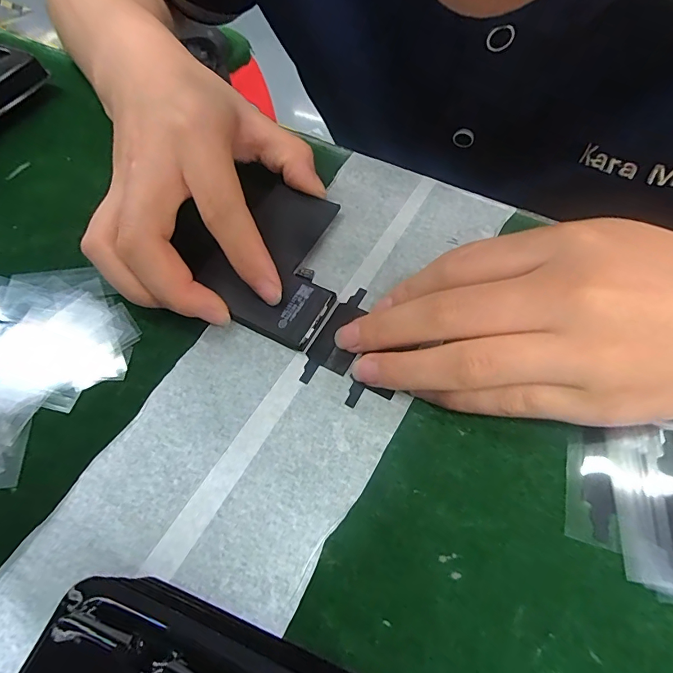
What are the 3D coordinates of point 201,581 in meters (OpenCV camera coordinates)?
(-0.044, 0.079, 0.134)

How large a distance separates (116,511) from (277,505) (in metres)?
0.057

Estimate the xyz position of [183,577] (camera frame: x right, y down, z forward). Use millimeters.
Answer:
(-50, 78, 135)

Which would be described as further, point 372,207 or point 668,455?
point 372,207

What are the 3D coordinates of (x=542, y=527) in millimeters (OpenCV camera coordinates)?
(69, 64, 138)

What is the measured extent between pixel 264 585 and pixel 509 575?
78 millimetres

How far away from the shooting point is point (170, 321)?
18.4 cm

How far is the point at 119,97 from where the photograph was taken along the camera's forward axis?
19.9 cm

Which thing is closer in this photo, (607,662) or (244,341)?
(607,662)

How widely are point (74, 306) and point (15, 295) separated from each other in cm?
3.0

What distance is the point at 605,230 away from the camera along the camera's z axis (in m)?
0.137

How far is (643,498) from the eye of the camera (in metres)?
0.140

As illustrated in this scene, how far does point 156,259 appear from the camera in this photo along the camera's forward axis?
159mm

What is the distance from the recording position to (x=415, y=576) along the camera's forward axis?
0.435 feet

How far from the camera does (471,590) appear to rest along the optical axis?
12.9cm

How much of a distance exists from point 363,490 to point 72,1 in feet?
1.039

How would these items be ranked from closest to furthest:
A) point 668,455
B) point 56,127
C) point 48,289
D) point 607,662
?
point 607,662
point 668,455
point 48,289
point 56,127

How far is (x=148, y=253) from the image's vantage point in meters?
0.158

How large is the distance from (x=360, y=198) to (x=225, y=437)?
5.39 inches

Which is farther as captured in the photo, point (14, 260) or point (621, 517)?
point (14, 260)

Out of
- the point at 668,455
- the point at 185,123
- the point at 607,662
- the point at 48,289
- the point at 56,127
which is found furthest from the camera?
the point at 56,127

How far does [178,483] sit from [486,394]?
114mm

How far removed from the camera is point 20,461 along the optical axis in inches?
6.10
